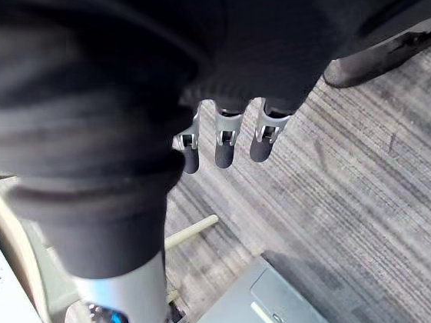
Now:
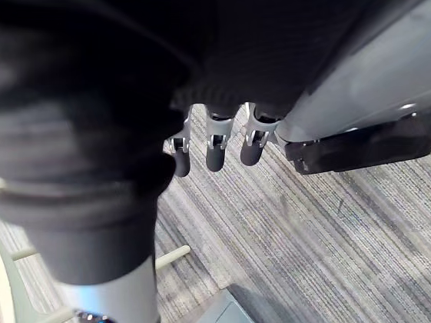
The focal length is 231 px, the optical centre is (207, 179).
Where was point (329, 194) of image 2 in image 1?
[377, 130]
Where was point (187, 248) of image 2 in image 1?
[215, 217]
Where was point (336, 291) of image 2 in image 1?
[393, 247]
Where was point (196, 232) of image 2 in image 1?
[222, 200]
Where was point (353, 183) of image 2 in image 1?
[407, 110]
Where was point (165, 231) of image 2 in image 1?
[191, 202]
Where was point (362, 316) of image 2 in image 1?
[427, 273]
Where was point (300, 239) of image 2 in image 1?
[342, 191]
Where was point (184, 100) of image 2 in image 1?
on the gripper
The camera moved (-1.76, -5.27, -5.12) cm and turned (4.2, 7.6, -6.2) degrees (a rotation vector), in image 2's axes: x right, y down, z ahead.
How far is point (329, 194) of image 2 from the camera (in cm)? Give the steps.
In image 1: (377, 130)
Lens distortion: small
With the camera's turn undone = (377, 130) rotated by (-4.2, -7.6, 6.2) degrees = (335, 166)
Shift in y = 166 - 194 = -28 px
Pixels from centre = 166 - 179 = -13 px
Depth = (focal length * move down - pixels from centre * move ahead) / shift = (231 * (-5.27) - (-13) * (-5.12)) / (-28) = (-1217.37 - 66.56) / (-28) = -1283.93 / (-28) = 45.9 cm
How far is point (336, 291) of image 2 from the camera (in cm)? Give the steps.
In image 1: (393, 247)
Lens distortion: small
With the camera's turn undone = (393, 247) rotated by (-4.2, -7.6, 6.2) degrees = (343, 276)
Shift in y = 276 - 291 = -15 px
Pixels from centre = 276 - 179 = 97 px
Depth = (focal length * move down - pixels from centre * move ahead) / shift = (231 * (-5.27) - 97 * (-5.12)) / (-15) = (-1217.37 - (-496.64)) / (-15) = -720.73 / (-15) = 48.0 cm
